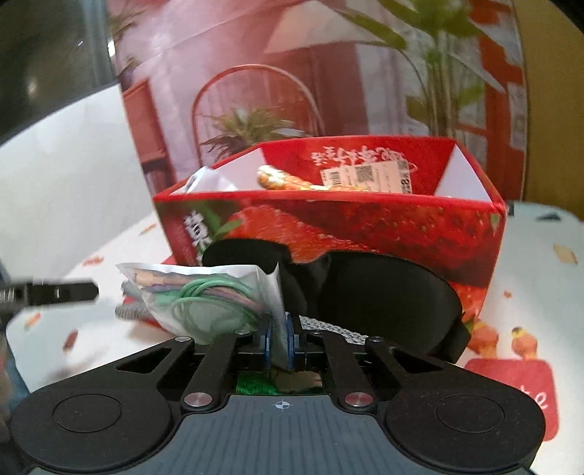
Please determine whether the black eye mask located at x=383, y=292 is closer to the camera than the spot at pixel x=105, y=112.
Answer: Yes.
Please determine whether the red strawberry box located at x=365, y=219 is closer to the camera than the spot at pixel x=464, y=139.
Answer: Yes.
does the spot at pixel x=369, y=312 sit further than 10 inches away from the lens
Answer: No.
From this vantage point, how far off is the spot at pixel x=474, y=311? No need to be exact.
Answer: 0.16 meters.
